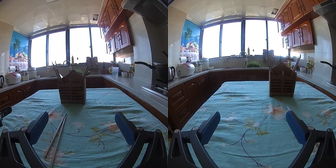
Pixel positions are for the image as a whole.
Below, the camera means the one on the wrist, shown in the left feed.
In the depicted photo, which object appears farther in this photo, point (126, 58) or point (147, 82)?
point (126, 58)

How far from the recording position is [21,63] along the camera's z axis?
5.267ft

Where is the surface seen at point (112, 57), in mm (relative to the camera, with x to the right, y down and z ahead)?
(806, -753, 2028)

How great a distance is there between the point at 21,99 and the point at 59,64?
1.394 m

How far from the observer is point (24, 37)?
1534 mm

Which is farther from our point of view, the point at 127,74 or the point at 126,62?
the point at 126,62

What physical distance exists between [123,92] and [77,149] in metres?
0.571

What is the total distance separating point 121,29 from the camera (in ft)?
2.917

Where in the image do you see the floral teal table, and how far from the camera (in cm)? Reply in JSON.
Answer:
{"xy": [105, 106], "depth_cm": 34.8}

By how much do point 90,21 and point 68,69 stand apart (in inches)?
62.69

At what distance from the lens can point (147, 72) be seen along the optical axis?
22.81 inches

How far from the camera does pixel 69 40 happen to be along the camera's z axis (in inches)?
83.87

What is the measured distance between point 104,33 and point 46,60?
176.6cm

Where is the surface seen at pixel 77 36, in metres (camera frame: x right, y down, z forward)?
(-0.172, -1.479, 2.140)

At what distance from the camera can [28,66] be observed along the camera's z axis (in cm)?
202.0

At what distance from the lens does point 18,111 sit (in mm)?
288

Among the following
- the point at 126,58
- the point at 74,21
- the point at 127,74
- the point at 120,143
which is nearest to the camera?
the point at 120,143

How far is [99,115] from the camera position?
11.24 inches
